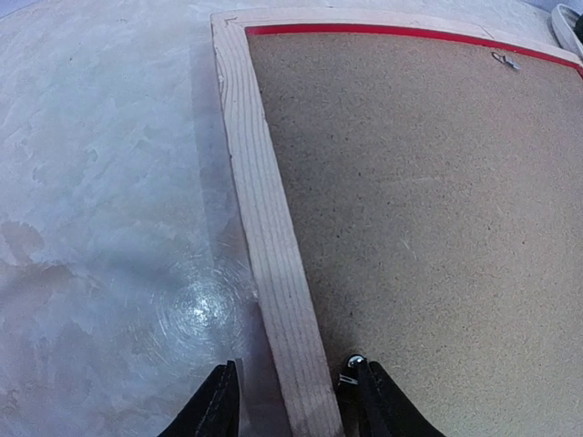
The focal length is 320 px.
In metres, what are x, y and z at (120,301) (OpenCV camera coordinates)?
(-0.063, 0.030, 0.105)

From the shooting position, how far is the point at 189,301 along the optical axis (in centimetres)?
10.9

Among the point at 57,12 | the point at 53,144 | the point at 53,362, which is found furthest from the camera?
the point at 57,12

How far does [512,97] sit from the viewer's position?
0.169 m

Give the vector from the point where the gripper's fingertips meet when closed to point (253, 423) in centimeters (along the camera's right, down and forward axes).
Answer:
(-1.5, 2.1, 0.3)

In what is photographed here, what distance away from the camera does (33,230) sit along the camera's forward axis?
0.107 m

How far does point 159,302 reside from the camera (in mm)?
107

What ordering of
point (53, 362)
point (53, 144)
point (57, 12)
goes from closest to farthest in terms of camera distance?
point (53, 362) < point (53, 144) < point (57, 12)

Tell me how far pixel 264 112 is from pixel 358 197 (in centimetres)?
5.5

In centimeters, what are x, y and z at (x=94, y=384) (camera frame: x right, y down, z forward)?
(-7.3, 6.1, 9.3)

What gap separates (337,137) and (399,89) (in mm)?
51

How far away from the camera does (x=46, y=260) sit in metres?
0.104

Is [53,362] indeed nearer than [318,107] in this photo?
Yes

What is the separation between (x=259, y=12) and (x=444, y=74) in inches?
4.46

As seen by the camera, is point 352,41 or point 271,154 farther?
point 352,41

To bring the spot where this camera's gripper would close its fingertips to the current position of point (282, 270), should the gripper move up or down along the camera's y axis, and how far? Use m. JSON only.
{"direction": "up", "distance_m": 0.033}

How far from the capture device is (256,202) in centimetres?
11.6

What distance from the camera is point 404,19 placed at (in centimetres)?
17.1

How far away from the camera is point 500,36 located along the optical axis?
0.609 ft

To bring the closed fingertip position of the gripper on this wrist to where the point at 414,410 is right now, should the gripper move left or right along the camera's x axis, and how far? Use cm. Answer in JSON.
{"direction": "right", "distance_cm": 2.8}

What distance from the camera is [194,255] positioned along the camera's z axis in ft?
0.374

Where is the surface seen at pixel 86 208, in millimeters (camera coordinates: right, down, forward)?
(-84, -4, 113)

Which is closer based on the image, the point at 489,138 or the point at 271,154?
the point at 271,154

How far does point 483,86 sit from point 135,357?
9.14 inches

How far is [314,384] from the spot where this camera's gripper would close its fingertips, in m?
0.007

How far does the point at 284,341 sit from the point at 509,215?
0.413 ft
